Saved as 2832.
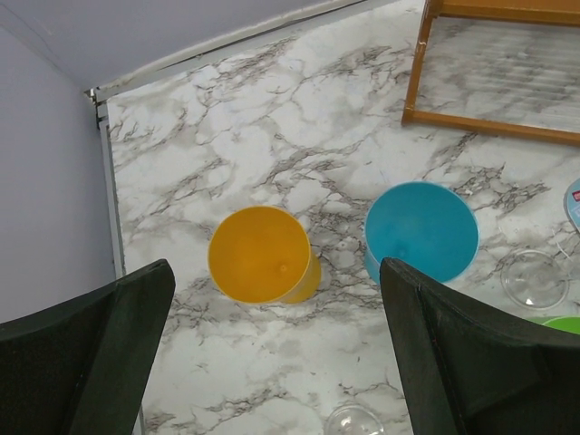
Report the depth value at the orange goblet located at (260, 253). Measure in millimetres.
Around 361mm
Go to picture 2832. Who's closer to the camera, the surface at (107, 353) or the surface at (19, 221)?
The surface at (107, 353)
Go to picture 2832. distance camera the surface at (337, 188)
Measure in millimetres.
Around 463mm
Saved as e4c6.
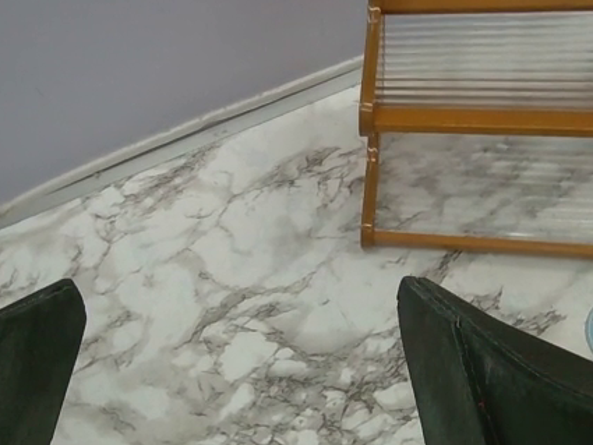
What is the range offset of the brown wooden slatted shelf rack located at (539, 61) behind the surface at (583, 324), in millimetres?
Around 106mm
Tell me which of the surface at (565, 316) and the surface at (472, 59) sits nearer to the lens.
The surface at (565, 316)
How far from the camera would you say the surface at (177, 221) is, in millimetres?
Around 599mm
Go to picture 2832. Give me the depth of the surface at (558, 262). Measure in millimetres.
Around 399mm
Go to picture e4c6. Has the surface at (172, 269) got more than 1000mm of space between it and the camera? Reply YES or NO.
NO
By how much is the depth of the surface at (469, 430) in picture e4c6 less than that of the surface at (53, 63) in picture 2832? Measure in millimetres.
424mm
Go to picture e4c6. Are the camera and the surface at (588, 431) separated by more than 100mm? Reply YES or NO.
NO
